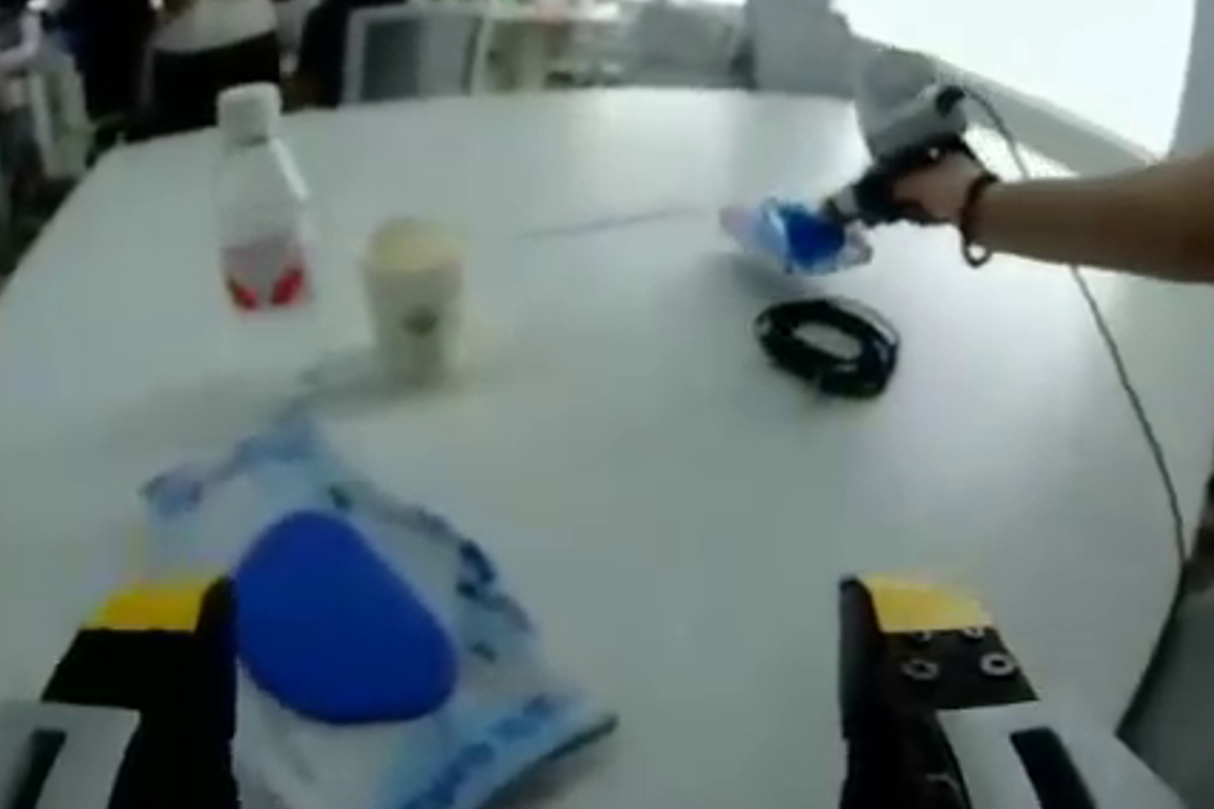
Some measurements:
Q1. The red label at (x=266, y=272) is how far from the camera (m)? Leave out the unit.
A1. 0.282

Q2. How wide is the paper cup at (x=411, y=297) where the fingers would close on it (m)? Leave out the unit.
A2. 0.051

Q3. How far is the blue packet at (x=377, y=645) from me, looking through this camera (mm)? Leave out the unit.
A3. 195

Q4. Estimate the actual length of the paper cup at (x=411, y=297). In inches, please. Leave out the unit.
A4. 3.3

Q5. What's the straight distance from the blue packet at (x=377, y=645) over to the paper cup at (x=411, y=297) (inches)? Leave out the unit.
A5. 7.1

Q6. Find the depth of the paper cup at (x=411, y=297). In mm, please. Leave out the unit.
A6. 317

